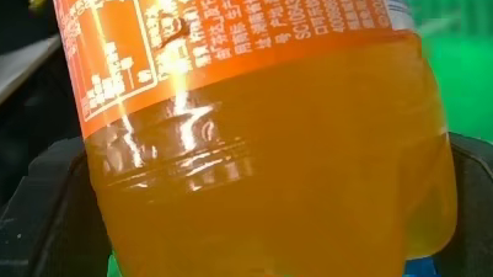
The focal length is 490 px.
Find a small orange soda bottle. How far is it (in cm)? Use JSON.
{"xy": [244, 67], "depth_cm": 6.7}
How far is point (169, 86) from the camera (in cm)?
7.0
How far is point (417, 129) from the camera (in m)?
0.075
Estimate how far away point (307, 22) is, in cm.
6.8
